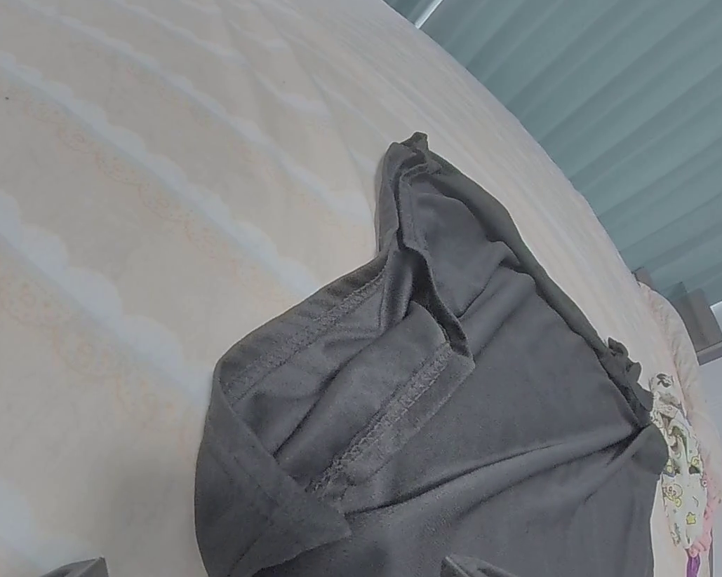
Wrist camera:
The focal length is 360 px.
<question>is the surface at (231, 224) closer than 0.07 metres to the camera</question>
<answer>No.</answer>
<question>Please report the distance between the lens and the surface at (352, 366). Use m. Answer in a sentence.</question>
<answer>The distance between the lens and the surface at (352, 366) is 0.162 metres.</answer>
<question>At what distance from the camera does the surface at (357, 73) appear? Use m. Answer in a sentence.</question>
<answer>From where the picture was taken, the surface at (357, 73) is about 0.418 metres away.</answer>
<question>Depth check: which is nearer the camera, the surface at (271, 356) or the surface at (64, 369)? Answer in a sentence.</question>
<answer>Measured from the camera, the closer of the surface at (271, 356) and the surface at (64, 369) is the surface at (64, 369).</answer>
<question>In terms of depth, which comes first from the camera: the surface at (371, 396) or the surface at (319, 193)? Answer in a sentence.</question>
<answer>Out of the surface at (371, 396) and the surface at (319, 193), closest to the camera is the surface at (371, 396).</answer>
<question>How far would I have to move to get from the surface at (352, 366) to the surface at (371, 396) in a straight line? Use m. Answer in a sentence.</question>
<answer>Measured point to point, the surface at (352, 366) and the surface at (371, 396) are 0.016 metres apart.</answer>
